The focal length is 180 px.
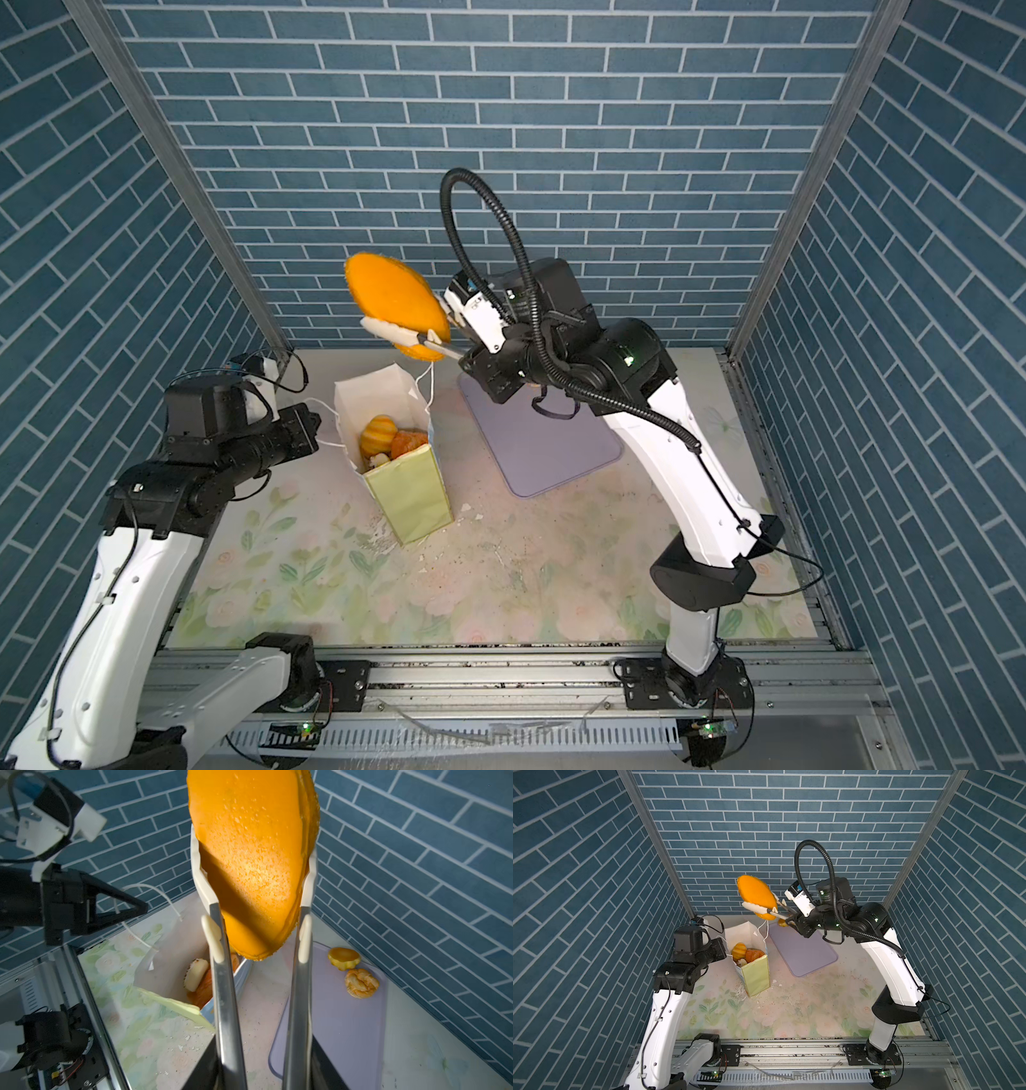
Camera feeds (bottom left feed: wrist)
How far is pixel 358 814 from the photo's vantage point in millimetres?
428

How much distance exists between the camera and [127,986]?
52.2 cm

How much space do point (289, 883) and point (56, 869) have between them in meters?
0.241

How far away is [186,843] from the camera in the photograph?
2.041 ft

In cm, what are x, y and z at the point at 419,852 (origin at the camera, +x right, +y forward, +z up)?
(33.2, 37.8, 16.7)

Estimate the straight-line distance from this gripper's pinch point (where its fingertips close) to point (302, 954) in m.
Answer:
0.049

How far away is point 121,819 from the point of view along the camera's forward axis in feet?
1.527

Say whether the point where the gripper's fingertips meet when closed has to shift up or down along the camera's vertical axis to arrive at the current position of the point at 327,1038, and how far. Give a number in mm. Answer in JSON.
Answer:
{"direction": "down", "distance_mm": 204}

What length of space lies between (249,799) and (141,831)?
22.24 inches

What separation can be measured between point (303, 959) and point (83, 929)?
25.3 centimetres

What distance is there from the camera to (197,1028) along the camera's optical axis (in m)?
0.483

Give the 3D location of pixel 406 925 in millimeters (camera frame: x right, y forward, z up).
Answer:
(383, 474, 31)

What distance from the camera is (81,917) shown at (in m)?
0.198

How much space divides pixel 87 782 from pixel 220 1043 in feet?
1.951

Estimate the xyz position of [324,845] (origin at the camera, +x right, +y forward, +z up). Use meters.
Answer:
(0.189, 0.537, 0.256)

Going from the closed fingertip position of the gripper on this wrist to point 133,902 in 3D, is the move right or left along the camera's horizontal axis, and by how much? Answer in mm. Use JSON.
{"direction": "left", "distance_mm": 172}

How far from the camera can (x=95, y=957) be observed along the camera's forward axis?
55.6cm

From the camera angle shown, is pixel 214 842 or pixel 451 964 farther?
pixel 451 964

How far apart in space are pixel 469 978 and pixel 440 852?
0.297 metres

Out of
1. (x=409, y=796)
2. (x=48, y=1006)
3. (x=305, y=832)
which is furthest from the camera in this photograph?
(x=48, y=1006)

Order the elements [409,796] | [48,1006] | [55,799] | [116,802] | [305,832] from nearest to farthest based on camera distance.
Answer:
1. [305,832]
2. [55,799]
3. [409,796]
4. [116,802]
5. [48,1006]

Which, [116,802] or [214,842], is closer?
[214,842]

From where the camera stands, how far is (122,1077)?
42.9 centimetres

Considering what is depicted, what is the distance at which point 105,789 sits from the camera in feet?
1.358

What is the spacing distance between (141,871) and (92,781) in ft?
0.733

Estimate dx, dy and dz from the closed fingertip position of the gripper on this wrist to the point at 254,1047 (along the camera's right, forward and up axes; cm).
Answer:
(-1.4, 37.4, -21.8)
